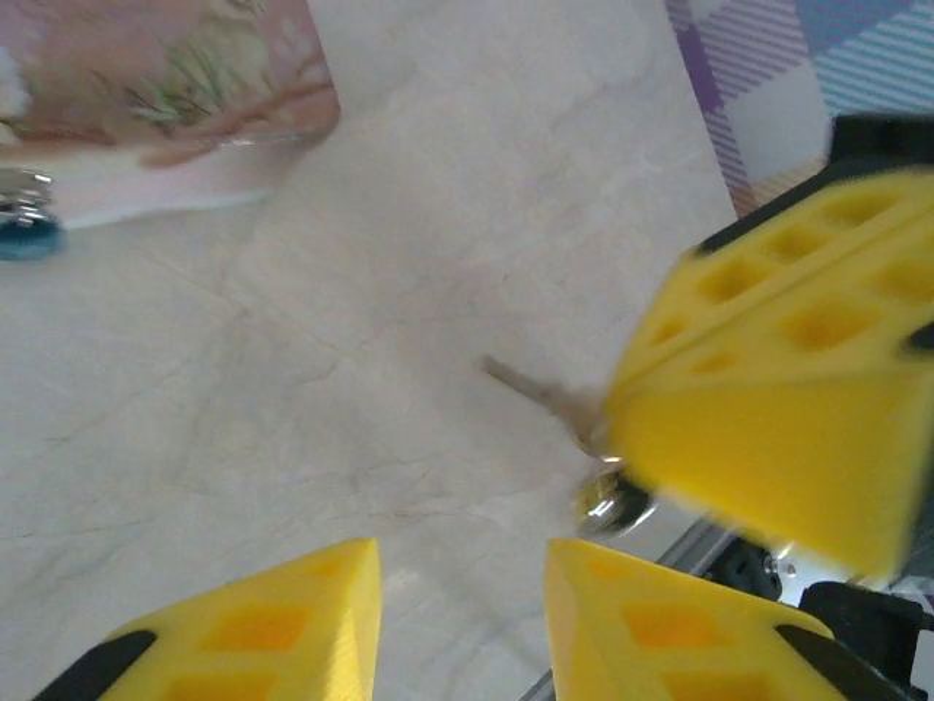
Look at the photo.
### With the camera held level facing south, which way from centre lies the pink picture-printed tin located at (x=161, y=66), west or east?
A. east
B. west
A

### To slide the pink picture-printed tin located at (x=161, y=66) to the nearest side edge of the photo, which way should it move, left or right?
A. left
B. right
A

